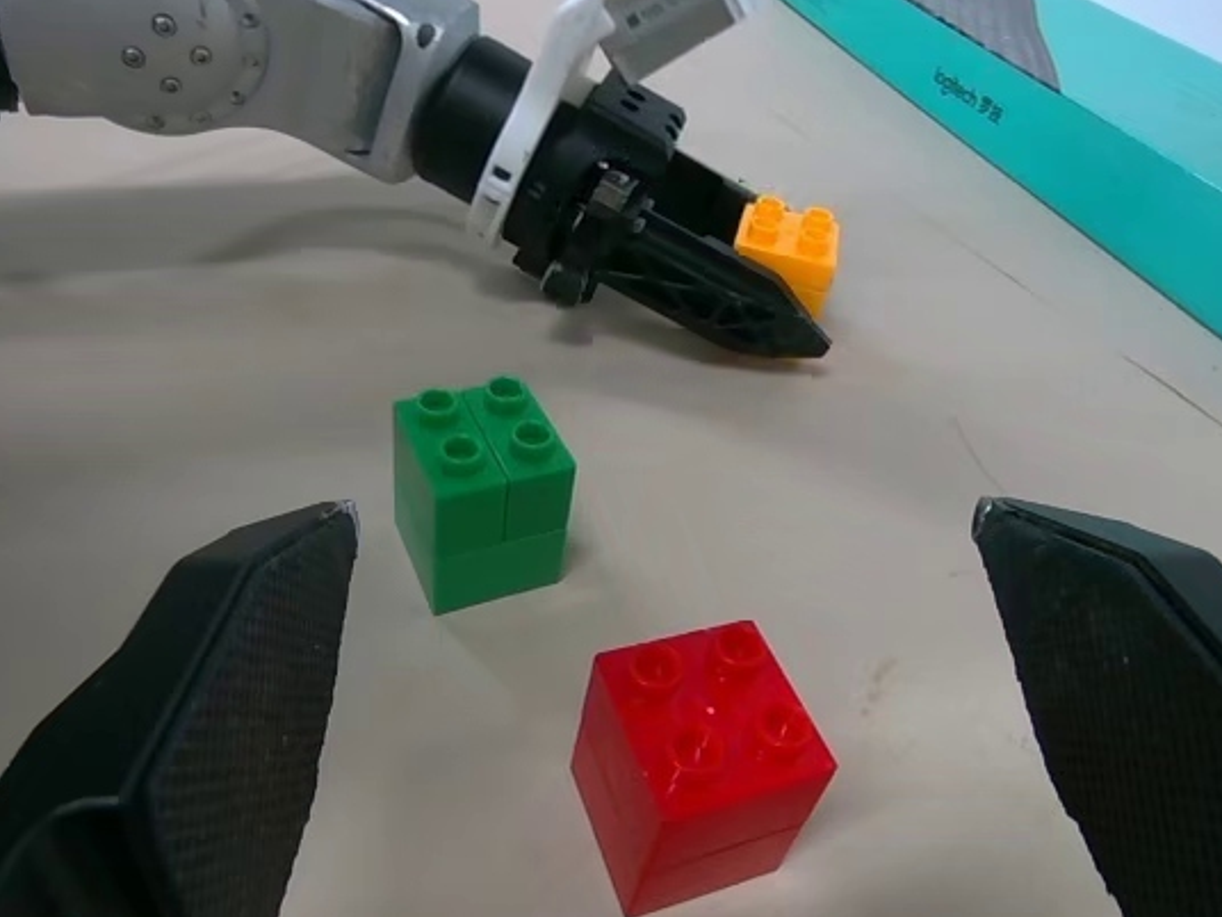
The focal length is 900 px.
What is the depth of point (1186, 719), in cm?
6.7
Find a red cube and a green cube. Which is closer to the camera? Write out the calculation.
Red cube: pixel (705, 758), depth ≈ 13.7 cm
Green cube: pixel (479, 489), depth ≈ 17.7 cm
Comparison: 13.7 < 17.7
Closer to the camera: red cube
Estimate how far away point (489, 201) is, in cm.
24.9
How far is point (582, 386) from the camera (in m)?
0.255
